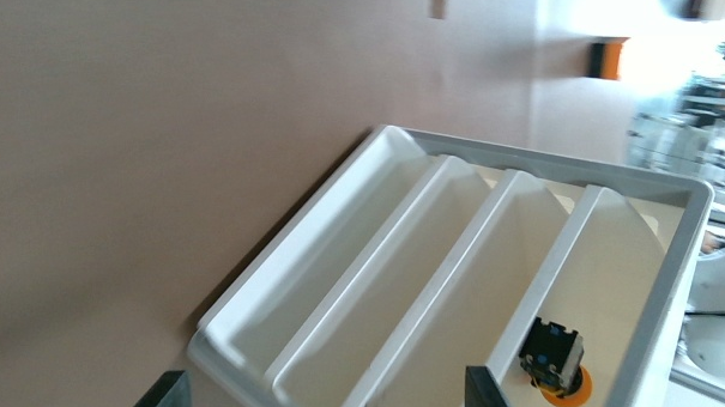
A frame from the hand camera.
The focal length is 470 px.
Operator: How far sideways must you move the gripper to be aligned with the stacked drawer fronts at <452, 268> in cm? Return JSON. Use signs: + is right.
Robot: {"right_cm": 8.0}
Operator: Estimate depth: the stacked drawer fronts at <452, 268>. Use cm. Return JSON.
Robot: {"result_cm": 35.0}
